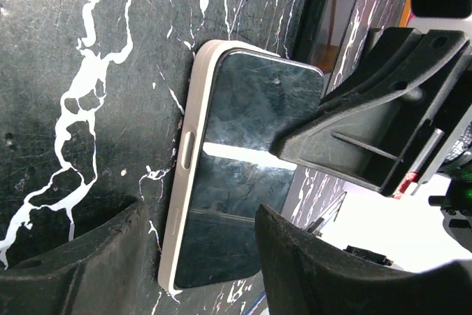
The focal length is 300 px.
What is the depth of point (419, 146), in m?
0.183
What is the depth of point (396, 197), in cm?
19.3
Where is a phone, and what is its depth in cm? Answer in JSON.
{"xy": [254, 94], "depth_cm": 15.3}
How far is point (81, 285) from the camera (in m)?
0.069
